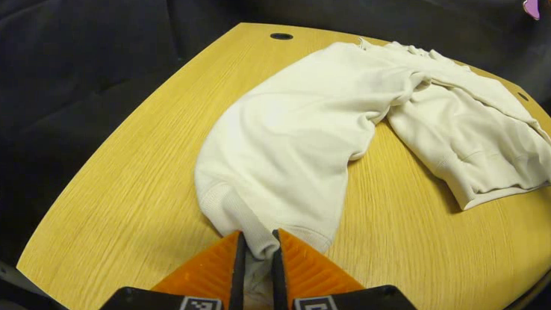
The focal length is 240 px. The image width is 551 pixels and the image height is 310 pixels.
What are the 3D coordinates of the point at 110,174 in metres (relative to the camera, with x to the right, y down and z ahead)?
(-0.144, 0.022, 0.174)

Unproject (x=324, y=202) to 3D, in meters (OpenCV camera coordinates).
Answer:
(0.034, 0.038, 0.162)

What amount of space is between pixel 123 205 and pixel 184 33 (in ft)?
2.191

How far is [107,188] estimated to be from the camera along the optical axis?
163mm

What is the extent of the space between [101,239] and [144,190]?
0.192 ft

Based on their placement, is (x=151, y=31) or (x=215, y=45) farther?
(x=151, y=31)

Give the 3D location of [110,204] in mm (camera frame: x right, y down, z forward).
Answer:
(-130, 48, 153)

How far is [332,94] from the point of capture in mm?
253

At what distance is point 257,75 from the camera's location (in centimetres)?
31.0

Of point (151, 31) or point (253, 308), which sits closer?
point (253, 308)

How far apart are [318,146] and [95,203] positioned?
0.194m

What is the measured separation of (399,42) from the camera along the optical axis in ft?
1.839

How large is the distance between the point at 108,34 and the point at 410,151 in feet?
2.271

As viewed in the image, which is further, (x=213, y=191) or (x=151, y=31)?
(x=151, y=31)

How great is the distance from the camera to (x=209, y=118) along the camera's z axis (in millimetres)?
237

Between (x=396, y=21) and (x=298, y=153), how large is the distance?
62.4 centimetres

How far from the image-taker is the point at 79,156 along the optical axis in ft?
1.716

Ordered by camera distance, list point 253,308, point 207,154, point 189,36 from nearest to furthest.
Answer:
point 253,308
point 207,154
point 189,36

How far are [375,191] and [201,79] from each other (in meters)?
0.262

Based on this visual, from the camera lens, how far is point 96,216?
0.471ft

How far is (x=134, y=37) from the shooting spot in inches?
19.33

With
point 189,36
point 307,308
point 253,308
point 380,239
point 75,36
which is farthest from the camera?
point 189,36

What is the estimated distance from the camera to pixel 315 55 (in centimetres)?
32.9
